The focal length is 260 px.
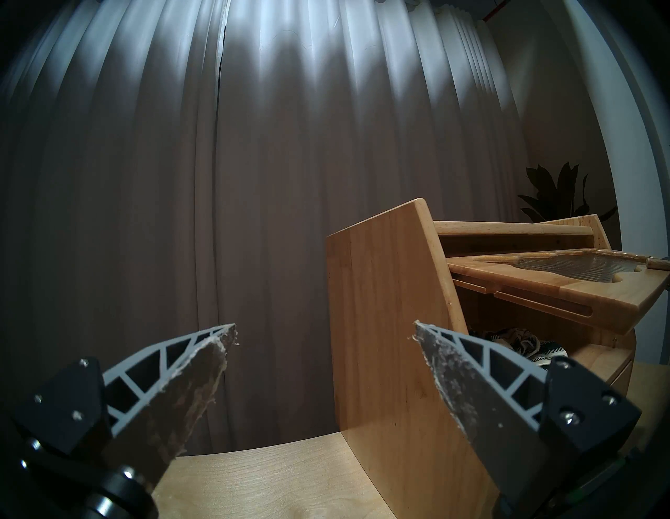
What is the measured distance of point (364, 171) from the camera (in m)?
1.165

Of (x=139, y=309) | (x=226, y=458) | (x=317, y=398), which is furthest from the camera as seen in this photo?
(x=317, y=398)

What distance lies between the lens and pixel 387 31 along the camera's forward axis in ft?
4.392

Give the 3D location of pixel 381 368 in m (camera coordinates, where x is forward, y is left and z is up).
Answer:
(0.297, -0.061, -0.132)

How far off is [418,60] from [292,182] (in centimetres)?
109.8

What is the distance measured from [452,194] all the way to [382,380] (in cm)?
124.7

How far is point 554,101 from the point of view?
1332mm

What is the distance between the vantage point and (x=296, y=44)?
112.3 cm

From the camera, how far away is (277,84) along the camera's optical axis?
1068 mm

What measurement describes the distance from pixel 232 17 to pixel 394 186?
117.2 centimetres

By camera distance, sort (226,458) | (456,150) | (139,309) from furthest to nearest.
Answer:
(456,150) → (139,309) → (226,458)

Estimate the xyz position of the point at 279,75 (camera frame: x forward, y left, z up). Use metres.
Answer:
(1.077, 0.235, 0.836)

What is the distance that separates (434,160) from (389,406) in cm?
125.7

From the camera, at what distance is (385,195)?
118.2 cm

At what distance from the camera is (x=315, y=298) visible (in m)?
1.012

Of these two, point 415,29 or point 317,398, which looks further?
point 415,29

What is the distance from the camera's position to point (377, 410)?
0.312 metres

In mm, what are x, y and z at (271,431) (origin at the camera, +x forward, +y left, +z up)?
(903, 228, -661)

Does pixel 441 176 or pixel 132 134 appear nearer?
pixel 132 134

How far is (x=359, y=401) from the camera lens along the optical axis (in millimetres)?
367

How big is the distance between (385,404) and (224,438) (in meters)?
0.842

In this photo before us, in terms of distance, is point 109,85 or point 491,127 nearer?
point 109,85

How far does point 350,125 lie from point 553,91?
148.4 cm
